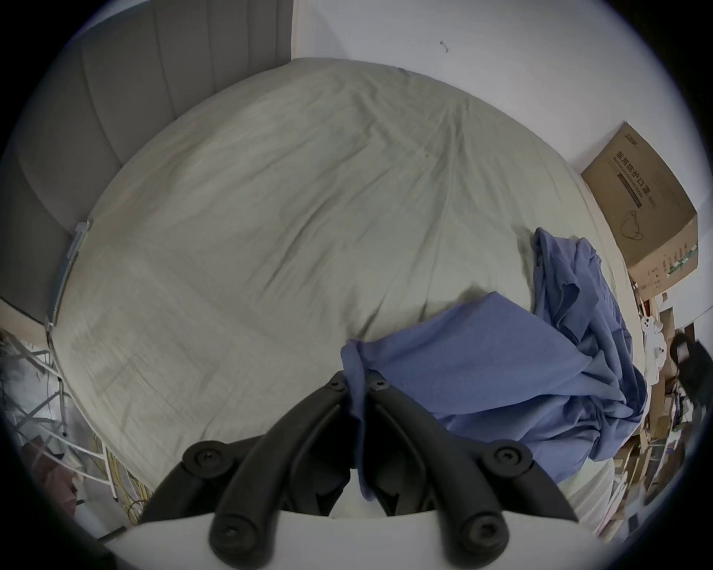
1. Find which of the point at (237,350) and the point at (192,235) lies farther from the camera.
point at (192,235)
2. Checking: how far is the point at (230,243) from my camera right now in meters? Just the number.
0.147
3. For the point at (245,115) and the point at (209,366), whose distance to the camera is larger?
point at (245,115)
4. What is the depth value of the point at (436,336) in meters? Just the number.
0.141
